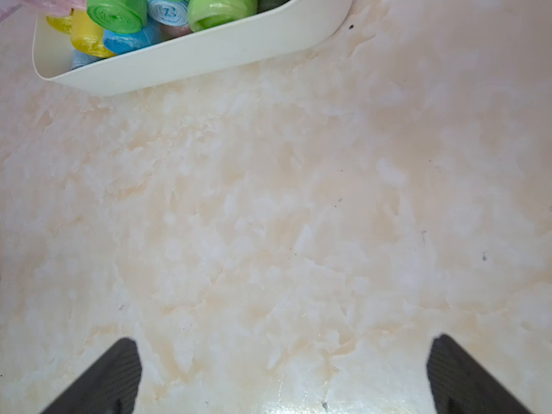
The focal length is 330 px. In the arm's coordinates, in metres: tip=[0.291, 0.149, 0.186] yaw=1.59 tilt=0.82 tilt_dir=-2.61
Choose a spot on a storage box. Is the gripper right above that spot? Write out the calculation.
Storage box: at (198, 57)
Going straight down, the gripper lands at: (389, 292)
Error right in the picture ≈ -0.143 m
Error up in the picture ≈ 0.187 m
Picture right, in the arm's axes = (cos(yaw), sin(yaw)) = (cos(1.59), sin(1.59)) = (-0.019, 1.000)
Picture up, in the arm's axes = (-sin(yaw), cos(yaw)) = (-1.000, -0.019)
Move = error right × picture right + error up × picture up = -0.143 × (-0.019, 1.000) + 0.187 × (-1.000, -0.019) = (-0.184, -0.147) m
Goal = tip + move = (0.291, 0.149) + (-0.184, -0.147) = (0.107, 0.002) m
Length of the move = √((-0.184)² + (-0.147)²) = 0.236 m
Lined up (within 0.02 m)? 0.236 ≥ 0.02, so no
